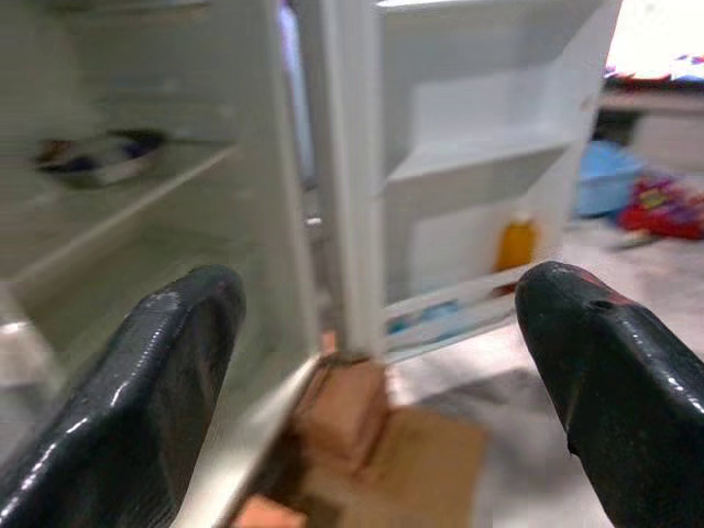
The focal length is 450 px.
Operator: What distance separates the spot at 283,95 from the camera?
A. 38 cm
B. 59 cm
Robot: B. 59 cm
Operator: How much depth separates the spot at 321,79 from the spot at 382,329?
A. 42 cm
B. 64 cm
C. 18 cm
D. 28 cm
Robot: D. 28 cm
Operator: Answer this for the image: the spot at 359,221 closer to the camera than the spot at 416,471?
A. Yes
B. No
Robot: A. Yes
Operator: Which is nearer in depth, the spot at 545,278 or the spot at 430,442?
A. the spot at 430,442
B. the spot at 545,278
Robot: B. the spot at 545,278
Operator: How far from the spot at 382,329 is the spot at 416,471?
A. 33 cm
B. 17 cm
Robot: A. 33 cm
